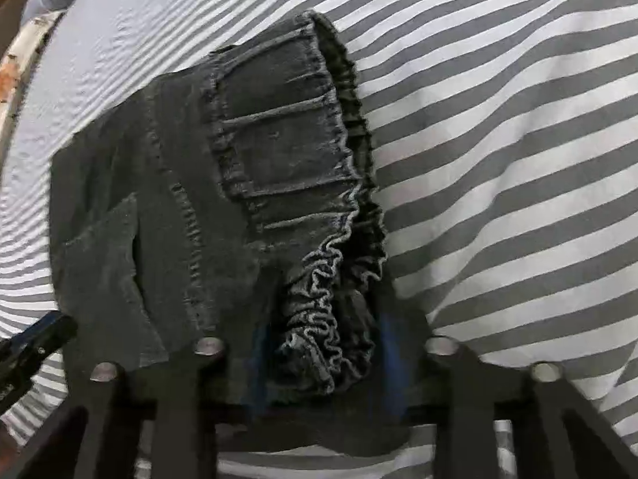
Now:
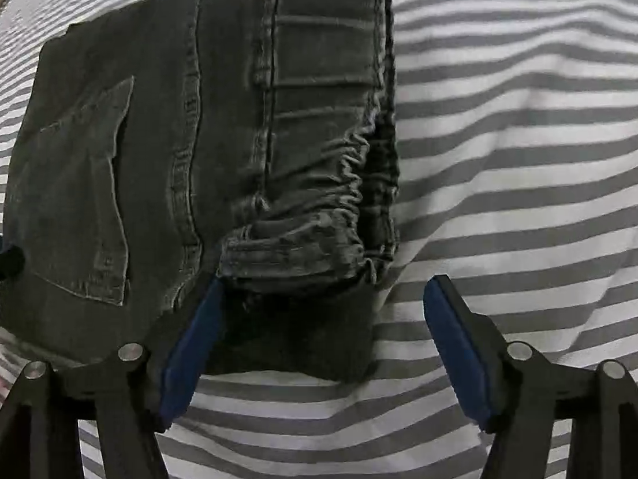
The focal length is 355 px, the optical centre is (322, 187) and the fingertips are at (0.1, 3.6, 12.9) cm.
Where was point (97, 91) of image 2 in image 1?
[105, 207]
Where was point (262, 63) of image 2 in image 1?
[232, 174]
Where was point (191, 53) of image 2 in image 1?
[164, 169]
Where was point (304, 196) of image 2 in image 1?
[290, 311]
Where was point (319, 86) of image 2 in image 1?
[295, 193]
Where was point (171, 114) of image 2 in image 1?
[174, 228]
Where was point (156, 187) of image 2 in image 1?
[179, 300]
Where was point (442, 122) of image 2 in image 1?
[437, 175]
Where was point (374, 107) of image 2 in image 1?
[350, 211]
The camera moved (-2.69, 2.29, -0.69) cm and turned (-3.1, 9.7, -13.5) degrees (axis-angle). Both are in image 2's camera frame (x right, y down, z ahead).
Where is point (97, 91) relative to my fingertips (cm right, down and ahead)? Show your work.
In image 1: (105, 207)
Lens distortion: too large to triangulate
Depth by eye ≈ 17.2 cm
Right of the camera ≈ -13.2 cm
Down from the camera ≈ -5.6 cm
Offset = (right, down, depth) − fingertips = (-13.2, -5.6, 17.2) − (0.1, 3.6, 12.9) = (-13.3, -9.2, 4.3) cm
Between the fingers? no
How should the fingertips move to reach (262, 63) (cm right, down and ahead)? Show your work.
In image 1: (232, 174)
Lens distortion: small
With the camera's turn undone = (232, 174) rotated by (3.1, -9.7, 13.5) degrees = (173, 124)
Parallax in x = 173 − 262 = -89 px
Pixels from centre = 173 − 322 = -149 px
Depth = (focal length × move right − pixels from centre × move ahead) / parallax = (355 × (-2.69) − (-149) × (-0.69)) / (-89) = (-954.95 − 102.81) / (-89) = -1057.76 / (-89) = 11.9 cm
Right of the camera ≈ -2.1 cm
Down from the camera ≈ -4.4 cm
Offset = (right, down, depth) − fingertips = (-2.1, -4.4, 11.9) − (0.1, 3.6, 12.9) = (-2.2, -8.0, -1.0) cm
Between the fingers? no
